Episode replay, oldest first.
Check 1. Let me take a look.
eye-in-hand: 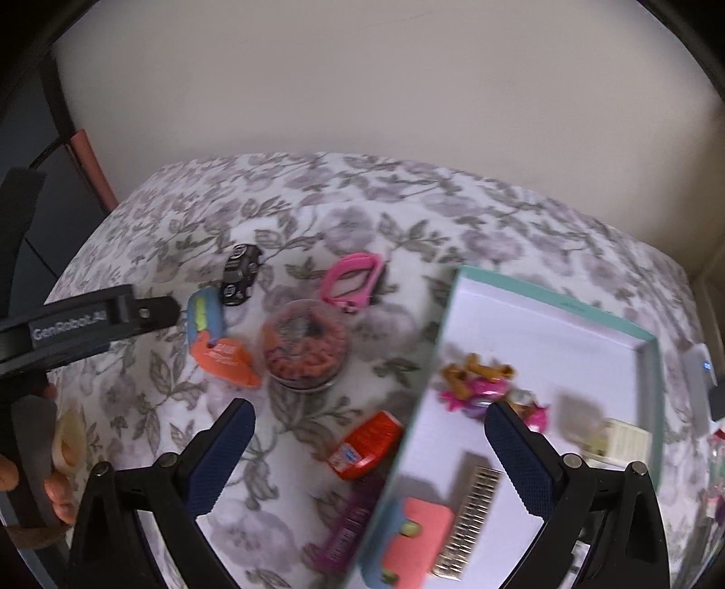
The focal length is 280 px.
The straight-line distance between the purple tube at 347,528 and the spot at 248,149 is 654 millimeters.
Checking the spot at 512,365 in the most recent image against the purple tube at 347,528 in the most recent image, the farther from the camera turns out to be the spot at 512,365 in the most recent image.
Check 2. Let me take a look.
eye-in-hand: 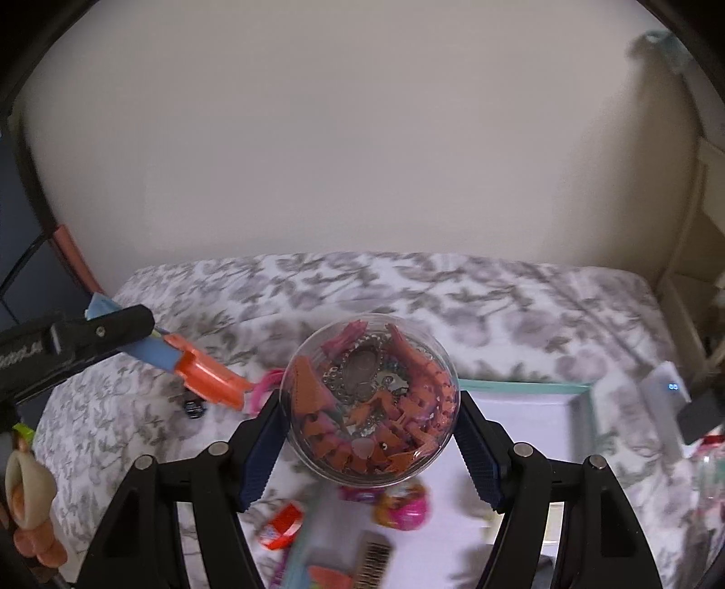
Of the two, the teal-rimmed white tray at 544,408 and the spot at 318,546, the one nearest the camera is the spot at 318,546.
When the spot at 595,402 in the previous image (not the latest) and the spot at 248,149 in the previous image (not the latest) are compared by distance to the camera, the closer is the spot at 595,402 in the previous image (not the latest).
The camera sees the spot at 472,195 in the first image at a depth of 323 millimeters.
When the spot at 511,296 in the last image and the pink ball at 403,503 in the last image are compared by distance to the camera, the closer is the pink ball at 403,503 in the last image.
